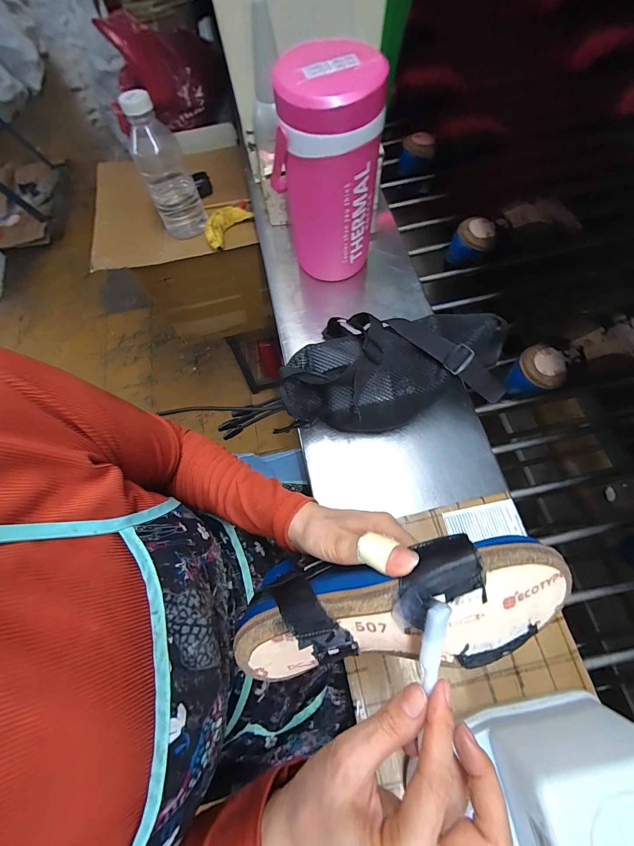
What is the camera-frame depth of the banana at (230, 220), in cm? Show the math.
Edge pixels: (206, 220), (252, 220)
Actual span across the line of sight ~ 9.6 cm
Apparent span = 252 - 206 = 46 px
Focal length ~ 330 px
Distance from the camera = focal length * actual span / apparent span = 330 * 9.6 / 46 = 68.9 cm
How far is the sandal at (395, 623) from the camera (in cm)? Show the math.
Edge pixels: (246, 617), (569, 596)
Actual span across the line of sight ~ 22.0 cm
Apparent span = sqrt((569 - 246)**2 + (617 - 596)**2) = 324 px
Distance from the camera = focal length * actual span / apparent span = 330 * 22.0 / 324 = 22.4 cm
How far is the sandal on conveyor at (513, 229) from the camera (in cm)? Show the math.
Edge pixels: (445, 258), (579, 220)
Actual span across the line of sight ~ 23.5 cm
Apparent span = sqrt((579 - 445)**2 + (258 - 220)**2) = 139 px
Distance from the camera = focal length * actual span / apparent span = 330 * 23.5 / 139 = 55.8 cm
